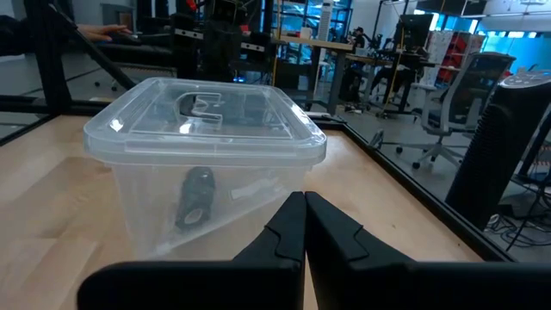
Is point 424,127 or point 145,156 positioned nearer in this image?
point 145,156

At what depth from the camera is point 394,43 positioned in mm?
4450

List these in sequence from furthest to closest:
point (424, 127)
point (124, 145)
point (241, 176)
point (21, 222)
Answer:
point (424, 127)
point (21, 222)
point (241, 176)
point (124, 145)

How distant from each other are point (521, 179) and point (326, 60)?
2.51 meters

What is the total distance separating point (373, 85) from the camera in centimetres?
487.6

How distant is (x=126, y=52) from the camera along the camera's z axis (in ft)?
3.45

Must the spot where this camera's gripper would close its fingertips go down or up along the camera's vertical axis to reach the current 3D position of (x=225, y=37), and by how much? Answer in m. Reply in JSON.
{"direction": "up", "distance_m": 0.226}

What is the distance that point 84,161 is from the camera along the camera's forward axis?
0.46m

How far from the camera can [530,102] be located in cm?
79.6

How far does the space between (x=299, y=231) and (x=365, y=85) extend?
210.91 inches

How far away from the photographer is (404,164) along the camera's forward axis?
304.6 centimetres

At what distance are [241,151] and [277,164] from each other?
3.0cm

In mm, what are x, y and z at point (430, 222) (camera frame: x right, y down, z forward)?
(234, 101, 425)

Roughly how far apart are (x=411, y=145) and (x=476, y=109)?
0.79m

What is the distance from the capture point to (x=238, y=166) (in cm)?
20.8

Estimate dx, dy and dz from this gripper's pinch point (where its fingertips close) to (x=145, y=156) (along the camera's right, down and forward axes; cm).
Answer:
(-10.1, -1.9, 8.1)

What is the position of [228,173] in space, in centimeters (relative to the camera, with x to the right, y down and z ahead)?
(-4.2, 1.4, 23.8)

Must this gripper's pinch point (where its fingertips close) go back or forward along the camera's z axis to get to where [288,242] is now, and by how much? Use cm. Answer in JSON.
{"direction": "back", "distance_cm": 4.3}

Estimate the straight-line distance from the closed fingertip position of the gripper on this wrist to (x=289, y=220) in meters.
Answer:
0.03

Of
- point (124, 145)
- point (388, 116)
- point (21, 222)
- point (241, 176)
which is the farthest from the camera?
point (388, 116)

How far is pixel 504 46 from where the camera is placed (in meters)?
4.29

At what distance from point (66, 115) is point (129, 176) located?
58.8cm

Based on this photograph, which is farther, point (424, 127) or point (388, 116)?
point (388, 116)

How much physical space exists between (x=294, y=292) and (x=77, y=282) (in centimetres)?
30.7

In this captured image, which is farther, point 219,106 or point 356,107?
point 356,107

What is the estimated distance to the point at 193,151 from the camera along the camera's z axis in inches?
7.65

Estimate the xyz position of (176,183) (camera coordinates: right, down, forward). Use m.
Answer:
(-0.085, 0.023, 0.234)
